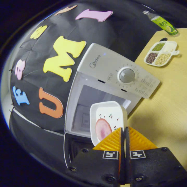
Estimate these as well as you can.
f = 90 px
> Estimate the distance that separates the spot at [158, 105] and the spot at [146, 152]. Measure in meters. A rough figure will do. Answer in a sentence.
Between the spot at [158, 105] and the spot at [146, 152], the distance is 0.20 meters.
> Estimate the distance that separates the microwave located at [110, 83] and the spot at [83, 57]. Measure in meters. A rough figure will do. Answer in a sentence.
Between the microwave located at [110, 83] and the spot at [83, 57], the distance is 0.10 meters.
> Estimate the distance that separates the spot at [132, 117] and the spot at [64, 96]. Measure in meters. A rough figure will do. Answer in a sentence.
Between the spot at [132, 117] and the spot at [64, 96], the distance is 0.60 meters.
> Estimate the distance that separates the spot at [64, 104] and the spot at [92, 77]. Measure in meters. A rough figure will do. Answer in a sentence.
Between the spot at [64, 104] and the spot at [92, 77], the distance is 0.61 meters.
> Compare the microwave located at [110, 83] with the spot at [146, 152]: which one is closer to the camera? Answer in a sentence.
Weighing the microwave located at [110, 83] against the spot at [146, 152] for camera distance, the nearer is the spot at [146, 152].
